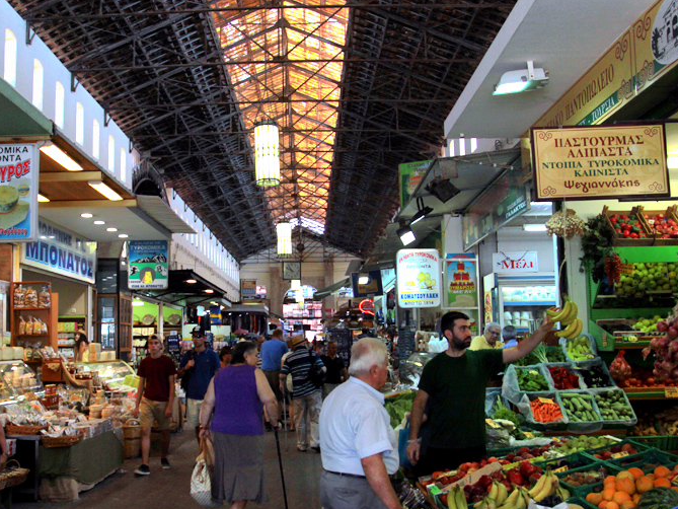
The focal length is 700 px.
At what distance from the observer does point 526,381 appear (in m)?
6.71

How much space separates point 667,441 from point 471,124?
3.65 m

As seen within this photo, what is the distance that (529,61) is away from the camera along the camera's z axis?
6.23 m

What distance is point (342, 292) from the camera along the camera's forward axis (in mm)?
35691

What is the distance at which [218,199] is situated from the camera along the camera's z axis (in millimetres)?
29054

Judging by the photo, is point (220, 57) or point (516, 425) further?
point (220, 57)

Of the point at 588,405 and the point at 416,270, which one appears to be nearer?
the point at 588,405

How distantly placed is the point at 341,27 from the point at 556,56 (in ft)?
34.4

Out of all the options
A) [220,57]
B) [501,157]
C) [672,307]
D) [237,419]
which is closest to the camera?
[237,419]

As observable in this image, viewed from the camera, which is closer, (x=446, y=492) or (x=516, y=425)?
(x=446, y=492)

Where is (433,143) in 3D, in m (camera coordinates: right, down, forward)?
(2.55, -3.04, 19.65)

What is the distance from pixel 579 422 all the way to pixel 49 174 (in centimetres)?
732

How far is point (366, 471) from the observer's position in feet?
10.7

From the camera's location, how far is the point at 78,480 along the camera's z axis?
280 inches

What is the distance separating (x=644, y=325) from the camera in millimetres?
6892

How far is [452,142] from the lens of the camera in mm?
15357

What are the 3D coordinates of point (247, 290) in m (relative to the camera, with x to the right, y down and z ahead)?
(-5.47, 2.16, 41.77)

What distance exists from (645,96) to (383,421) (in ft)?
11.1

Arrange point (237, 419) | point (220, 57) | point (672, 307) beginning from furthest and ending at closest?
point (220, 57) → point (672, 307) → point (237, 419)

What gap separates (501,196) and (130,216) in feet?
21.2

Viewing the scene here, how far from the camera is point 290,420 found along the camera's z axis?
558 inches

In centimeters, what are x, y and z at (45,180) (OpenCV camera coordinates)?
(-420, -105, 977)

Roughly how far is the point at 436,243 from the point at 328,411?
1564 centimetres
